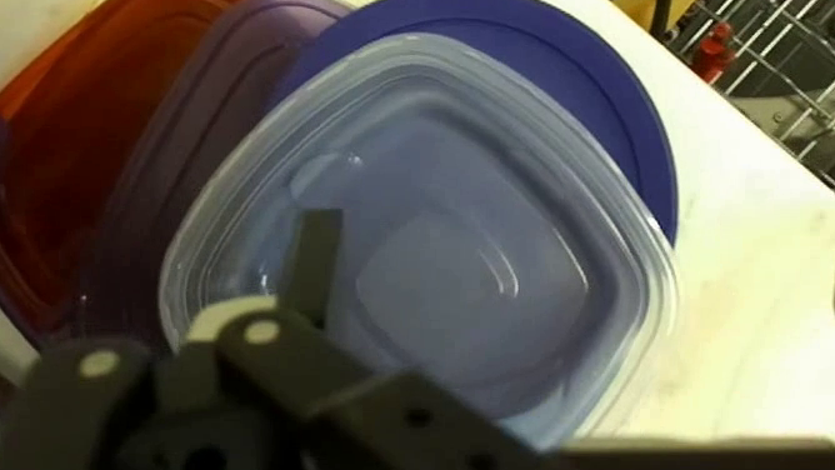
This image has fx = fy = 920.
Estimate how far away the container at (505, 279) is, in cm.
39.2
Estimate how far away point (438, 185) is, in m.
0.410
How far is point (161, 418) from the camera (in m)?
0.110
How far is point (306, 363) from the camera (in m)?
0.109
